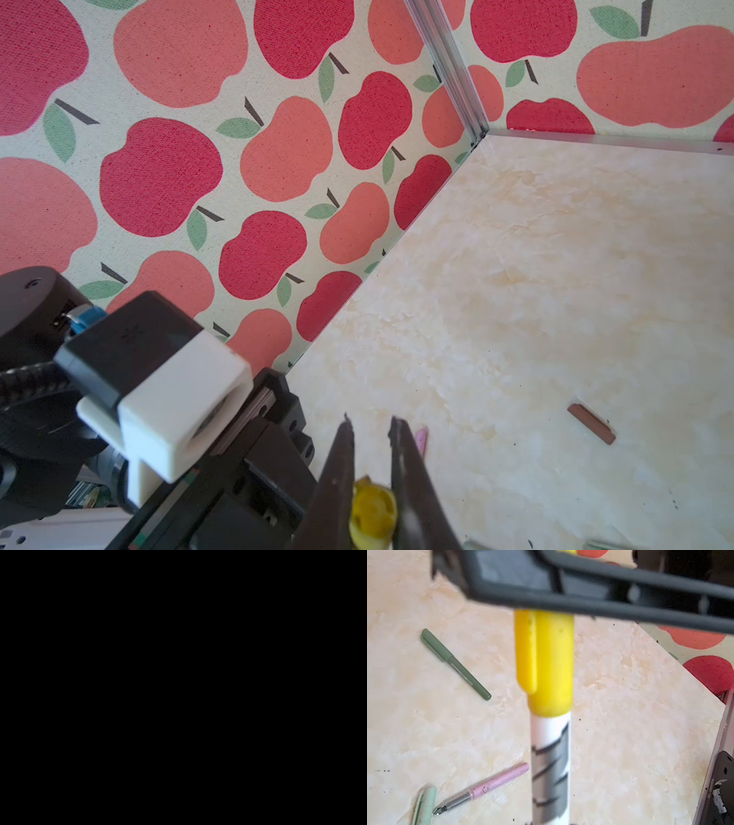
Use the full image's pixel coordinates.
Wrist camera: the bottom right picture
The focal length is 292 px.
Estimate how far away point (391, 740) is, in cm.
34.0
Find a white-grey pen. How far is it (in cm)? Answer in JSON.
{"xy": [550, 770], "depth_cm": 7.2}
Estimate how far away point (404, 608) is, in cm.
45.2
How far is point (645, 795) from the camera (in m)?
0.44
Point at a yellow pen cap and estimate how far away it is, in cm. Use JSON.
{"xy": [546, 661], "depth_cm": 6.3}
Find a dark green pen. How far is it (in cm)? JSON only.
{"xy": [454, 663], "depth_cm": 42.2}
